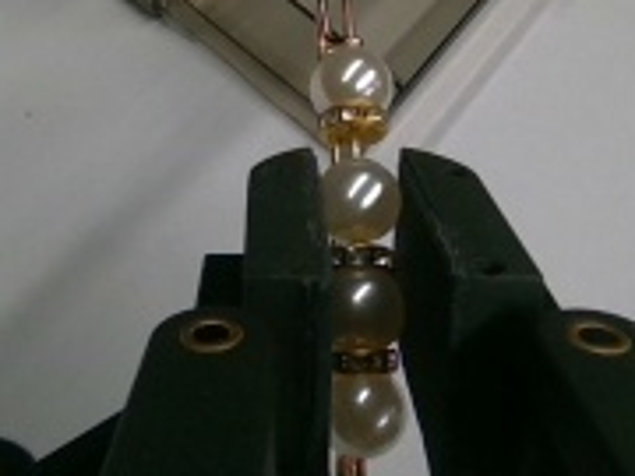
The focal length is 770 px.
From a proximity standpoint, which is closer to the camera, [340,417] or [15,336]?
[340,417]

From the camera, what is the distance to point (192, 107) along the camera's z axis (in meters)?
0.19

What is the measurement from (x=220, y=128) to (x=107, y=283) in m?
0.05

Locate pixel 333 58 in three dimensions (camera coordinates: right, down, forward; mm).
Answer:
(2, -25, 103)

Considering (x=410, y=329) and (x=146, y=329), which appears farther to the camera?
(x=146, y=329)

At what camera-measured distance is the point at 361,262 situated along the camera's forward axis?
0.10 meters

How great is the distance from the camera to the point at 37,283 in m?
0.17

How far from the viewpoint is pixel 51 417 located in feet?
0.51

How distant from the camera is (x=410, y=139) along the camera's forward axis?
0.663 feet

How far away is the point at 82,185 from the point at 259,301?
0.11m

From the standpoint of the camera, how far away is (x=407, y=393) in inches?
4.03

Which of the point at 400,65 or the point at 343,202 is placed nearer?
the point at 343,202

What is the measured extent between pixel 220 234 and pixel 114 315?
30 mm

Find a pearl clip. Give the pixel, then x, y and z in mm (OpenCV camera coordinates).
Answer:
(358,273), at (5, 4, 96)

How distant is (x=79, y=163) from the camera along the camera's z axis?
0.18 meters

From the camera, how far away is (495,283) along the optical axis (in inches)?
2.99

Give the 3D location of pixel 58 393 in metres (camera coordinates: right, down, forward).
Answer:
(-0.053, 0.032, 0.159)
